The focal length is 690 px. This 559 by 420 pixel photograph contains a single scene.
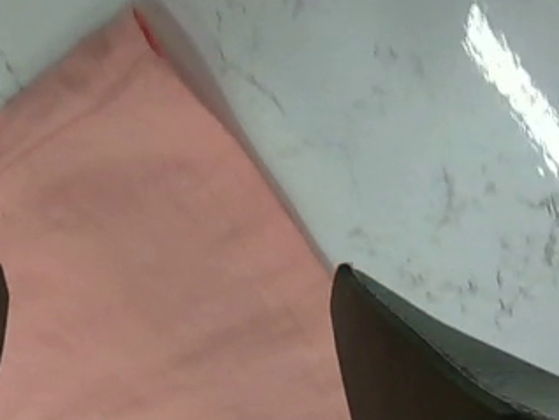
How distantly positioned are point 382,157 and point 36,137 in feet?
0.370

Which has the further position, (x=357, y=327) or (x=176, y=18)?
(x=176, y=18)

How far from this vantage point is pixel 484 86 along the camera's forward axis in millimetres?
200

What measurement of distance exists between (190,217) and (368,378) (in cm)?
11.4

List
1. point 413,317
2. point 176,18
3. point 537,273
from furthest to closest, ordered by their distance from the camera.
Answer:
point 537,273 > point 176,18 > point 413,317

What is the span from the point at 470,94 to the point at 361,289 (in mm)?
91

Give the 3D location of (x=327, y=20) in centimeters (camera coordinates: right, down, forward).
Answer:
(1.3, -5.4, 19.7)

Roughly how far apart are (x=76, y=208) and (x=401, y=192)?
0.108 m

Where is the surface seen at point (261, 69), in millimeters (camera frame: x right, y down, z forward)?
(-6, -42, 205)

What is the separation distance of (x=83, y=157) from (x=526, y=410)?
175 millimetres

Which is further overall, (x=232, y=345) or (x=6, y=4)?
(x=232, y=345)

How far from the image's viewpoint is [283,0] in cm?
19.6

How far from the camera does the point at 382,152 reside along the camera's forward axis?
21.1 cm

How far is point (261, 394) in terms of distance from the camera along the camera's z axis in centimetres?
25.5

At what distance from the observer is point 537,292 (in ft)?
0.736

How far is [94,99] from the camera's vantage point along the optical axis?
8.41 inches

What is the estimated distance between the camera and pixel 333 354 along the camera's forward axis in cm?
24.3

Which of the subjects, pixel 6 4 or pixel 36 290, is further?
pixel 36 290

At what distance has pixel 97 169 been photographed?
22.5cm

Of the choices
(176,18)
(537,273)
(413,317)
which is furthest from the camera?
(537,273)

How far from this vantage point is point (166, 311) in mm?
245

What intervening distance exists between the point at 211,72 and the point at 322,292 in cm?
8.2

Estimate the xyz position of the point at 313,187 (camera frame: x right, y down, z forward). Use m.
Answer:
(0.010, -0.007, 0.218)
